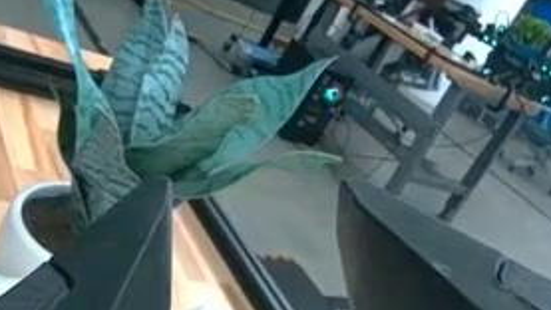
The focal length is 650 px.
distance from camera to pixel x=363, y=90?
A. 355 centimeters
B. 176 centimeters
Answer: A
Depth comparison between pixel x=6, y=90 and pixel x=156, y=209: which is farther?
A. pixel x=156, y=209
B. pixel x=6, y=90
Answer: B
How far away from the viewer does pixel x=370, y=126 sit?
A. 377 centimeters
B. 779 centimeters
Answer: A
